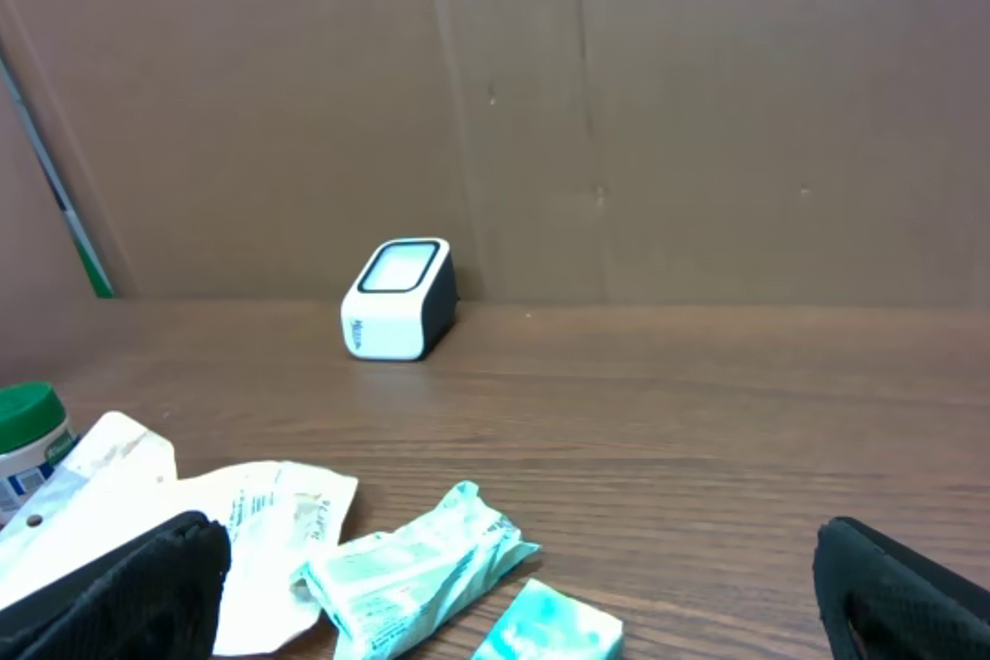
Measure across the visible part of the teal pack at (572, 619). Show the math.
True size ~ 5.4 cm
Endpoints: (499, 619), (618, 619)
Size in the image = 618 - 499 = 119 px
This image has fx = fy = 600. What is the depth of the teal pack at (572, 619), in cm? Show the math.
Distance from the camera = focal length * true size / size in the image = 600 * 5.4 / 119 = 27.2 cm
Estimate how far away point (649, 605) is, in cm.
30.0
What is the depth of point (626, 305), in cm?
64.2
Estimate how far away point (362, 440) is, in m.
0.469
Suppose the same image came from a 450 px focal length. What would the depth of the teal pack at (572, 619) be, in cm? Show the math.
Distance from the camera = focal length * true size / size in the image = 450 * 5.4 / 119 = 20.4 cm
